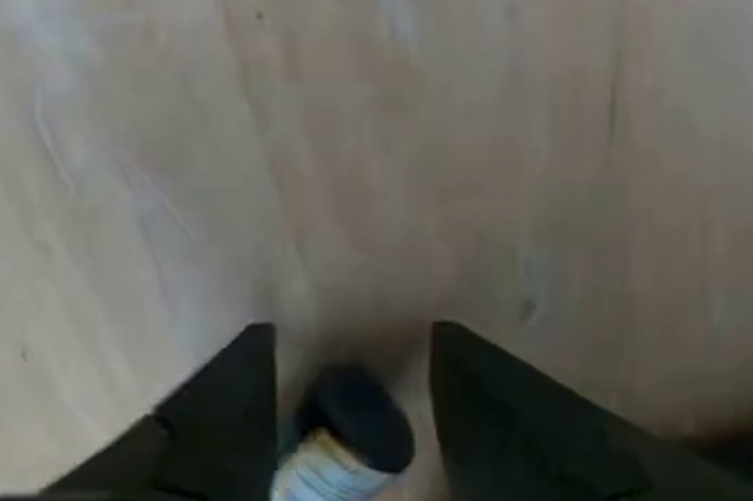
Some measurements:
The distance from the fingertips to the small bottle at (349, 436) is 1.7 cm.
